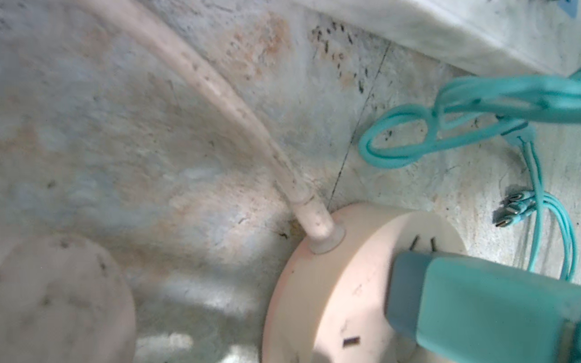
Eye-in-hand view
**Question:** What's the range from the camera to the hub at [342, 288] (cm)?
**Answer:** about 9.0 centimeters

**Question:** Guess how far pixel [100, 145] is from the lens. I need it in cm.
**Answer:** about 8.1 centimeters

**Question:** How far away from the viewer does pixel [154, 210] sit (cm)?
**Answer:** about 8.8 centimeters

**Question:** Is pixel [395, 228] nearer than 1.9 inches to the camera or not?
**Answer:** no

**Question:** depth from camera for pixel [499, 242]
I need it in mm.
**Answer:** about 215 millimeters

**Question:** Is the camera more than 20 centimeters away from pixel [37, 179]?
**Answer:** no

